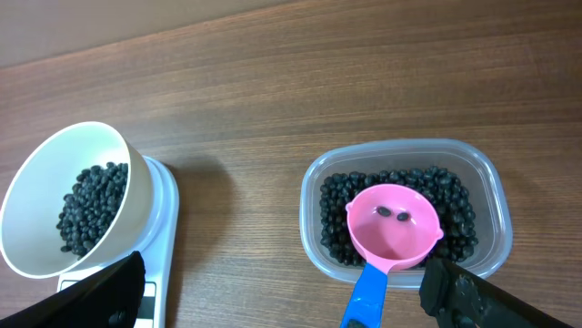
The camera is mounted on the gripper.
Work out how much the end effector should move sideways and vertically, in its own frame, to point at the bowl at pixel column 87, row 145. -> 247mm left, 57mm down
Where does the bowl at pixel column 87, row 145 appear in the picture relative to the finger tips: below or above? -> Above
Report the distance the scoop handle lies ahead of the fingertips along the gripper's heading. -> 77mm
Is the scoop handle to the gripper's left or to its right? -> Right
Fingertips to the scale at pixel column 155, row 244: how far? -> 301mm
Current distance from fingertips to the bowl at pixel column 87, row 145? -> 364mm
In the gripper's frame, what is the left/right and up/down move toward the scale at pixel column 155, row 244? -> 157mm left, 159mm down
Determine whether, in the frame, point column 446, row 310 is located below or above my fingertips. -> Below
